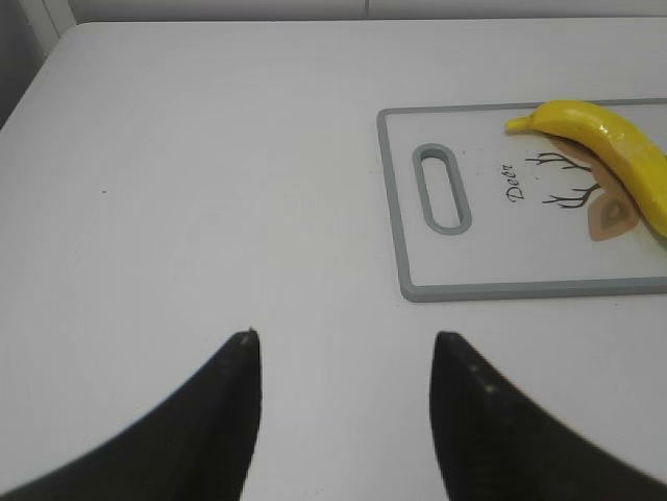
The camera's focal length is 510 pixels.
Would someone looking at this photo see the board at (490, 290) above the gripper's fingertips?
yes
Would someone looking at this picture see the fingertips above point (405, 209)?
no
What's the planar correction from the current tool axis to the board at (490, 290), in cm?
11.3cm to the right, 10.2cm down
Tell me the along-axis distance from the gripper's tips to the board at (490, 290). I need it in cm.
roughly 24.8cm
